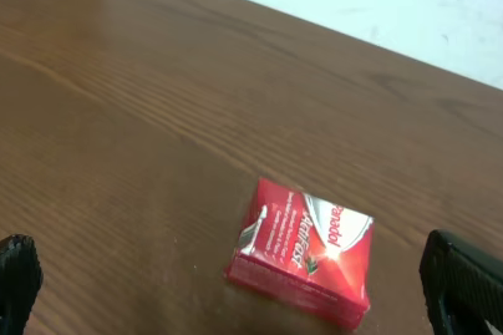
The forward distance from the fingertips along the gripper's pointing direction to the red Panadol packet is 11 centimetres.
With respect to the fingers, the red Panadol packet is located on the right.
